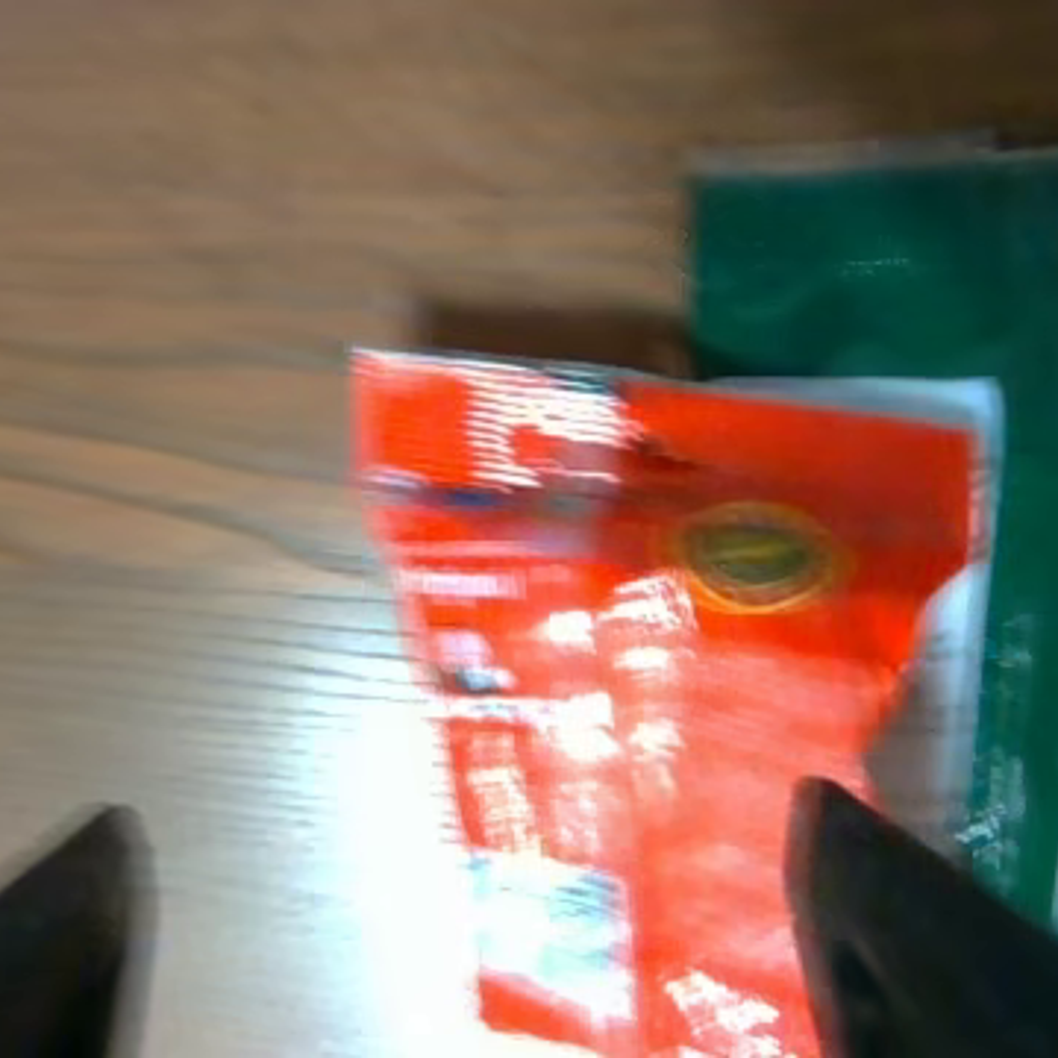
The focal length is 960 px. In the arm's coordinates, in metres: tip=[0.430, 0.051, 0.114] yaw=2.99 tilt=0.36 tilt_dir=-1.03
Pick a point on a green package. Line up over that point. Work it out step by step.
Green package: at (1044, 530)
Where the gripper would land: (552, 647)
Error right in the picture: about 0.088 m
Error up in the picture: about 0.022 m
Picture right, in the arm's axes = (cos(yaw), sin(yaw)) = (cos(2.99), sin(2.99)) = (-0.989, 0.151)
Picture up, in the arm's axes = (-sin(yaw), cos(yaw)) = (-0.151, -0.989)
Move = error right * picture right + error up * picture up = 0.088 * (-0.989, 0.151) + 0.022 * (-0.151, -0.989) = (-0.090, -0.008) m
Goal = tip + move = (0.430, 0.051) + (-0.090, -0.008) = (0.340, 0.043) m
Length of the move = sqrt((-0.090)^2 + (-0.008)^2) = 0.090 m
Lined up before the move (within 0.02 m)? 0.090 >= 0.02, so no
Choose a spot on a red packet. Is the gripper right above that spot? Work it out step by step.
Red packet: at (659, 648)
Where the gripper would land: (552, 647)
Error right in the picture: about 0.020 m
Error up in the picture: about 0.003 m
Picture right, in the arm's axes = (cos(yaw), sin(yaw)) = (cos(2.99), sin(2.99)) = (-0.989, 0.151)
Picture up, in the arm's axes = (-sin(yaw), cos(yaw)) = (-0.151, -0.989)
Move = error right * picture right + error up * picture up = 0.020 * (-0.989, 0.151) + 0.003 * (-0.151, -0.989) = (-0.020, 0.000) m
Goal = tip + move = (0.430, 0.051) + (-0.020, 0.000) = (0.410, 0.051) m
Length of the move = sqrt((-0.020)^2 + 0.000^2) = 0.02000 m
Lined up (within 0.02 m)? 0.02000 >= 0.02, so no
